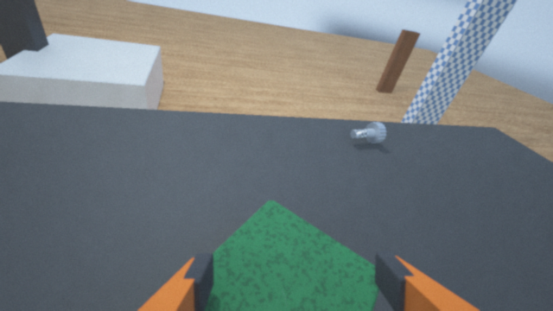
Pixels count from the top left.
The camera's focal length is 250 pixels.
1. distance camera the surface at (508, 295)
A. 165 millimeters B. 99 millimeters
A
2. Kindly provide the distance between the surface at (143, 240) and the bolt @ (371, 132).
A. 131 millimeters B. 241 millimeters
B
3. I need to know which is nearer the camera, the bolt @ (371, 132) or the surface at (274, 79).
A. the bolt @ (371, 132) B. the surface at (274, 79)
A
